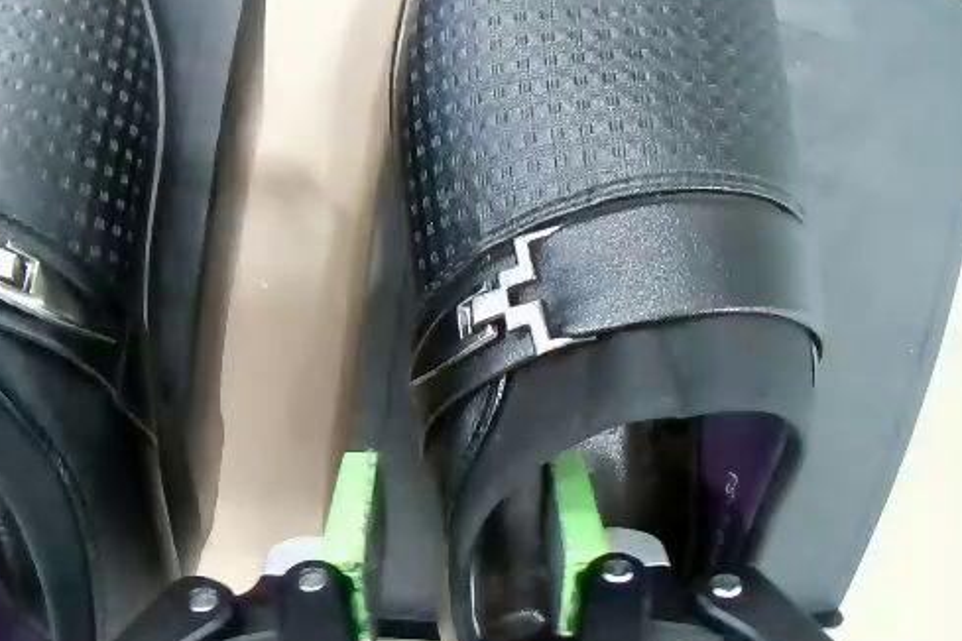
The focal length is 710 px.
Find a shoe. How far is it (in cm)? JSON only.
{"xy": [601, 154], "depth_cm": 13.3}
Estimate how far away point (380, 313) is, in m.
0.20
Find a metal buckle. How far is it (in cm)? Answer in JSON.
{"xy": [4, 264], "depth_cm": 11.6}
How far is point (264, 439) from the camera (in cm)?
28.0
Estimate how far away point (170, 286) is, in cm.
18.7
